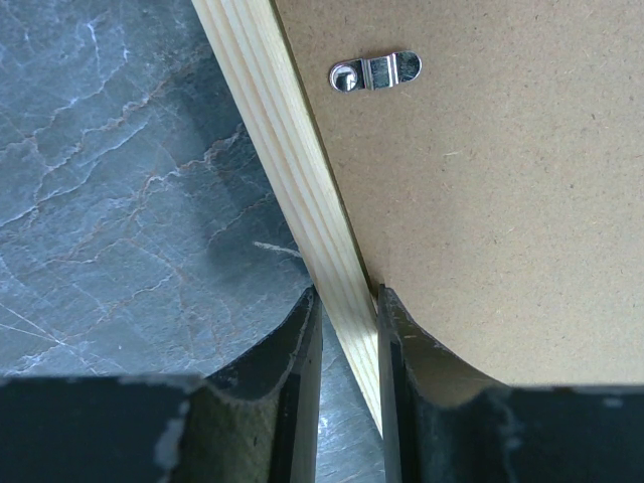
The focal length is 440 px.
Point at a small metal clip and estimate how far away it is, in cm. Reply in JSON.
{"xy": [377, 72], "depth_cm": 11.7}
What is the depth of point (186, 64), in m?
0.11
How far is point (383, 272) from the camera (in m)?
0.16
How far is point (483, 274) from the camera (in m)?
0.16
